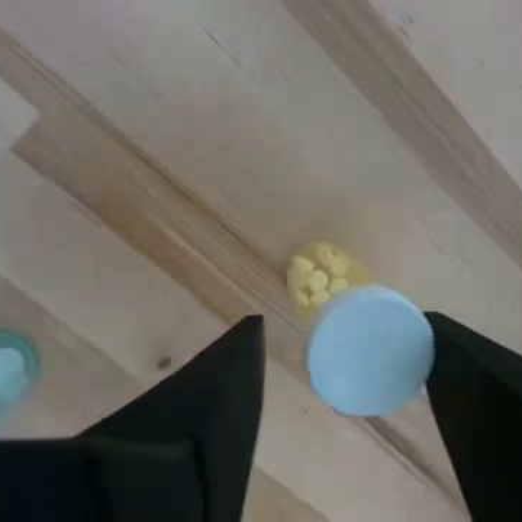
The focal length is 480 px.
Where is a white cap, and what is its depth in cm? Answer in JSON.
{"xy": [370, 347], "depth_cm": 9.6}
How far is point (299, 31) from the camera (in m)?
0.138
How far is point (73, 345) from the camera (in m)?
0.149
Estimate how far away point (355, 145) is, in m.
0.147
